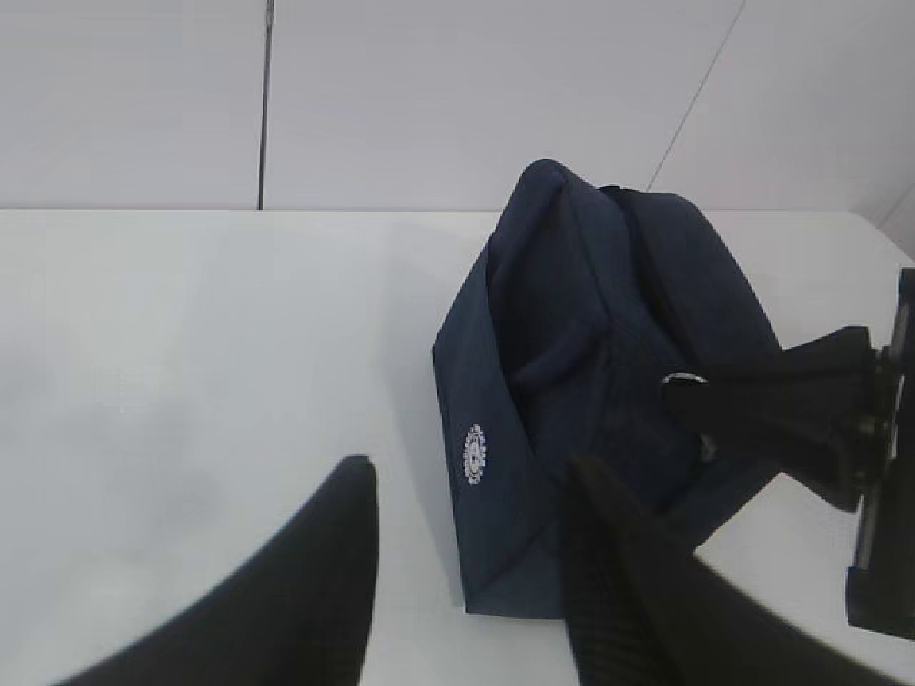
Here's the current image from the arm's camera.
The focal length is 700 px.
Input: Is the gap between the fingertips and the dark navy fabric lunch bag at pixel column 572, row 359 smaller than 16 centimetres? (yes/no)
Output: no
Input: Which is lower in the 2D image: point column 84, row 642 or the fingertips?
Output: point column 84, row 642
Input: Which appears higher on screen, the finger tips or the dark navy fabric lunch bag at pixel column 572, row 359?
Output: the dark navy fabric lunch bag at pixel column 572, row 359
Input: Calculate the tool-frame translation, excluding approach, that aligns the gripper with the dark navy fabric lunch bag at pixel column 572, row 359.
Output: right by 5.0 centimetres / down by 6.1 centimetres
